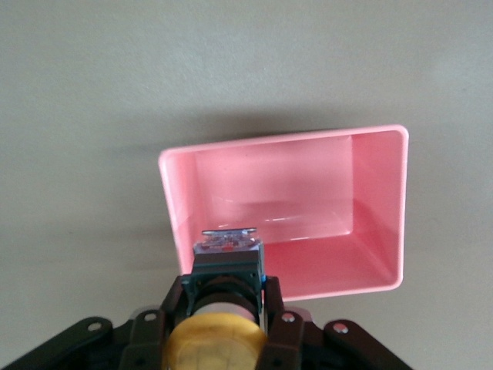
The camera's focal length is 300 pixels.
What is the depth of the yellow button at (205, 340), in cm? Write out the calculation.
Actual span ≈ 3.4 cm
Edge pixels: (167, 340), (265, 340)
Span in pixels = 265 - 167 = 98 px
Depth = focal length · actual span / span in pixels = 300 · 3.4 / 98 = 10.4 cm
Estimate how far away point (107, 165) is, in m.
0.241
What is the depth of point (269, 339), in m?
0.103
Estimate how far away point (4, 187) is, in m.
0.244
